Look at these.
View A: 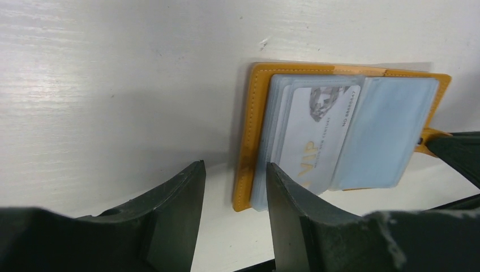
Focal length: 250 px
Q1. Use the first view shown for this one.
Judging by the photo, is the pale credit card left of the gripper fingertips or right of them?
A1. right

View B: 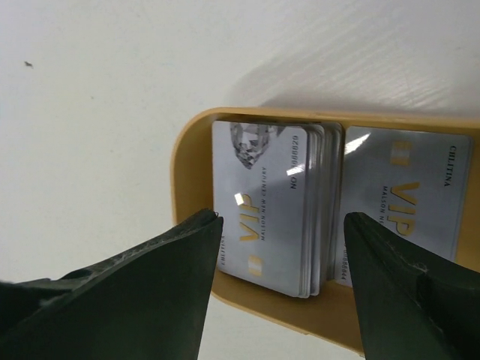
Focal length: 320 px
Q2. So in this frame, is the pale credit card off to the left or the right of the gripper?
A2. right

